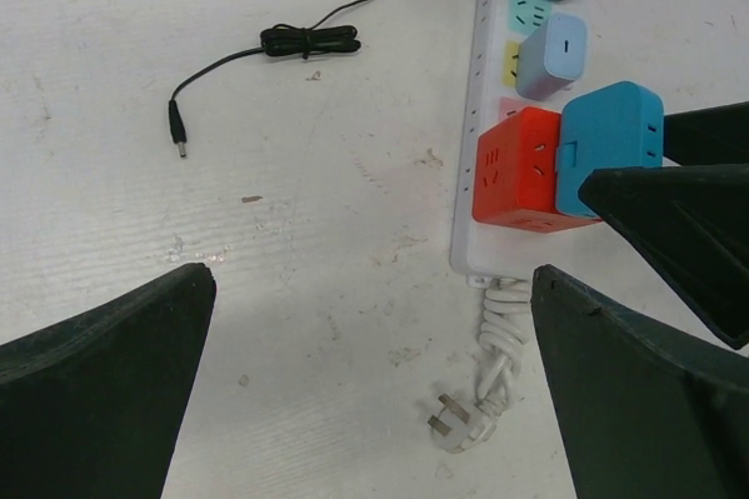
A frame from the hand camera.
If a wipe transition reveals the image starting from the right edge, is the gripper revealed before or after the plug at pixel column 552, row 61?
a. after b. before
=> a. after
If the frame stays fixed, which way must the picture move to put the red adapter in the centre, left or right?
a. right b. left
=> b. left
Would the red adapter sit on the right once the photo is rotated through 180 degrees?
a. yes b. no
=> b. no
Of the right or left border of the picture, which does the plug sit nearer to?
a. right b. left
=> a. right
